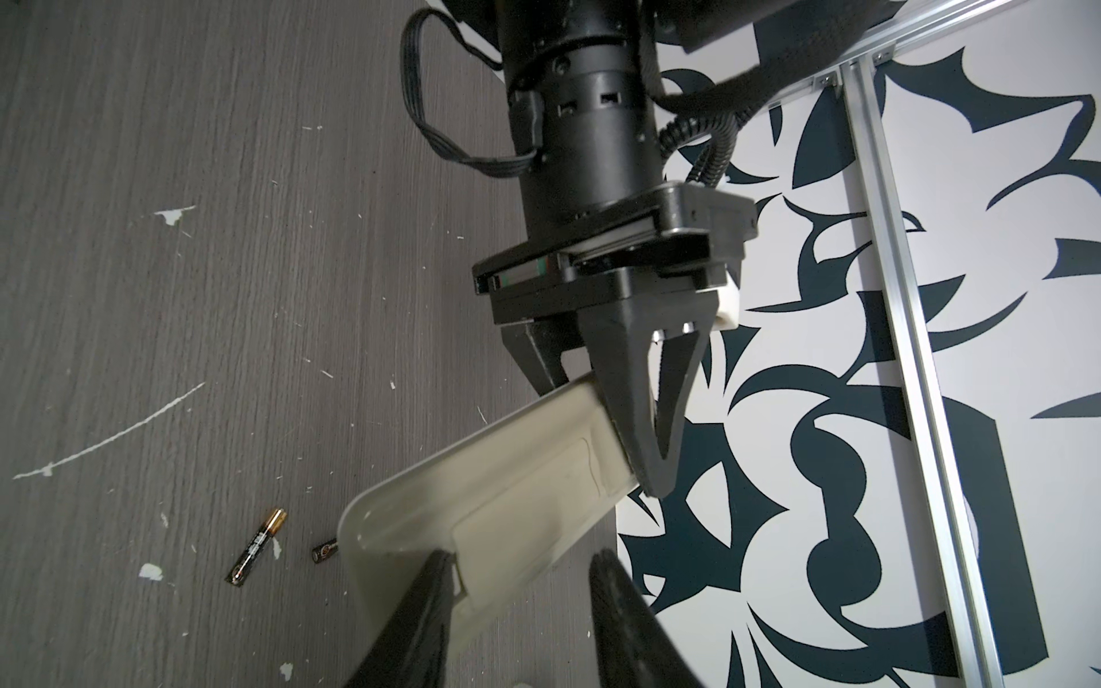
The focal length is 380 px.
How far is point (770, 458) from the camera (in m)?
0.570
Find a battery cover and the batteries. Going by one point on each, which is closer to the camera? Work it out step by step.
Battery cover: at (523, 531), depth ≈ 11.5 cm
Batteries: at (257, 546), depth ≈ 24.4 cm
Comparison: 11.5 < 24.4
Closer: battery cover
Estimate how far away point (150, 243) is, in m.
0.225
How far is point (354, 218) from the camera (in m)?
0.330
